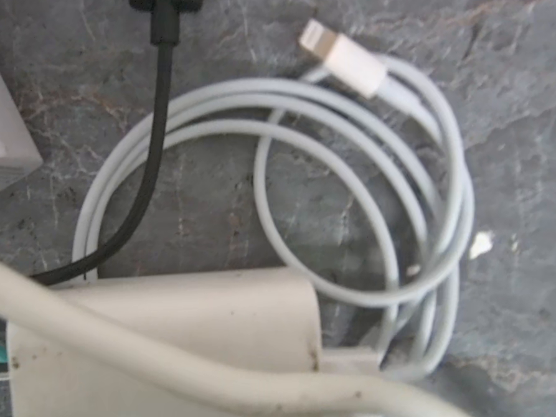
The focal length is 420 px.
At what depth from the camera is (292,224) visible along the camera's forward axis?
0.107 metres

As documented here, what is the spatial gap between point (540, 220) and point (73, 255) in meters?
0.113

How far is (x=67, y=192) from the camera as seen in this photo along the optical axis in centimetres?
9.7

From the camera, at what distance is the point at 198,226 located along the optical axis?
103mm

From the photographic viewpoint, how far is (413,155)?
0.360ft

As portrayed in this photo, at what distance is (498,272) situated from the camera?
11.6 cm

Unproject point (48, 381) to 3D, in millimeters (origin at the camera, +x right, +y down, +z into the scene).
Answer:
(-39, 28, 64)

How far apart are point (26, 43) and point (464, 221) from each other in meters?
0.114

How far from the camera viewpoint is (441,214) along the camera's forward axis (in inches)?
4.43

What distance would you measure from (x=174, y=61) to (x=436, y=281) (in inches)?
3.17

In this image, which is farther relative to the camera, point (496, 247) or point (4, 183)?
point (496, 247)

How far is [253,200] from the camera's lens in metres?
0.105

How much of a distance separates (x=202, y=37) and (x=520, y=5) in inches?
2.86

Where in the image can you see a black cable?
(150,165)

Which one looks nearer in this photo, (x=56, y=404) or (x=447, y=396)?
(x=56, y=404)

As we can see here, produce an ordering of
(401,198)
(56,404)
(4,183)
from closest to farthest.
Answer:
1. (56,404)
2. (4,183)
3. (401,198)

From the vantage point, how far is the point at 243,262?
0.345 ft

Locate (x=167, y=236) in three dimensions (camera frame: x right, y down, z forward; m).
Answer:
(-0.028, 0.007, 0.101)
